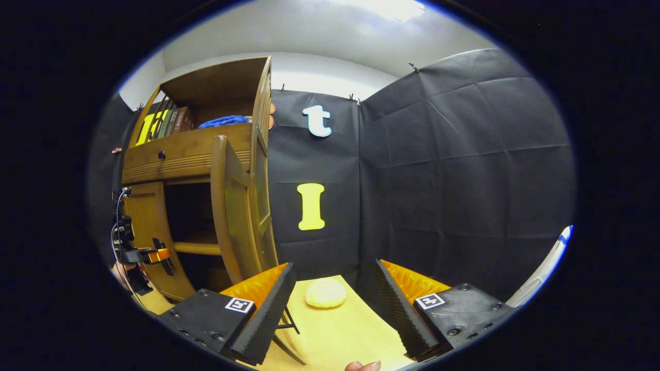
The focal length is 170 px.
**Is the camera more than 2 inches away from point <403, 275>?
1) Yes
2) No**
1) Yes

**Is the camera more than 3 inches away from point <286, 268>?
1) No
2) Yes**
2) Yes

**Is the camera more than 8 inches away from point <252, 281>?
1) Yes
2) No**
2) No

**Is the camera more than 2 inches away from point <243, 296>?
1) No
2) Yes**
2) Yes

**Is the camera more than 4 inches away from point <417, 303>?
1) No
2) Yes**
1) No

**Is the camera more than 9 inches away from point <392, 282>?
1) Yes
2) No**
2) No

